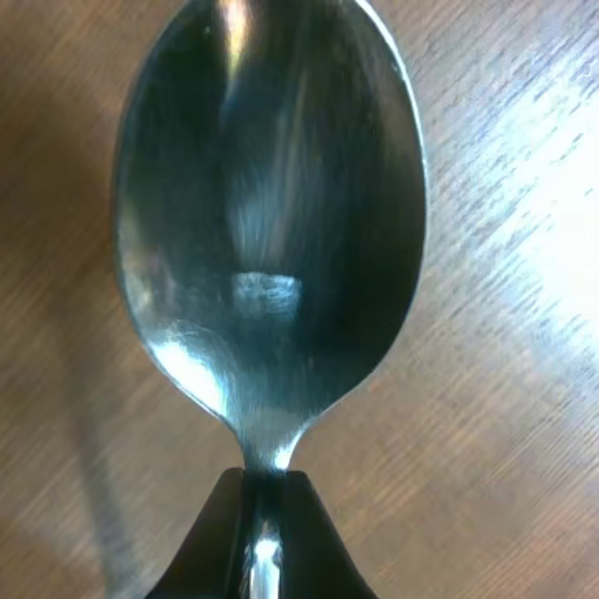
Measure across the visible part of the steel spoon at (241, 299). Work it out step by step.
Actual span ≈ 4.6 cm
Edge pixels: (125, 299), (410, 299)
Span in the image = 410 − 125 = 285 px
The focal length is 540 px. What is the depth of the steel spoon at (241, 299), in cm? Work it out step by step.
Depth = focal length × actual span ÷ span in the image = 540 × 4.6 ÷ 285 = 8.7 cm
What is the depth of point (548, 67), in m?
0.125
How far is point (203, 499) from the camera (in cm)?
15.0
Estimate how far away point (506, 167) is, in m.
0.132
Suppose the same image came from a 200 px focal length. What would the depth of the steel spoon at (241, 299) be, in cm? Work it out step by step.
Depth = focal length × actual span ÷ span in the image = 200 × 4.6 ÷ 285 = 3.2 cm
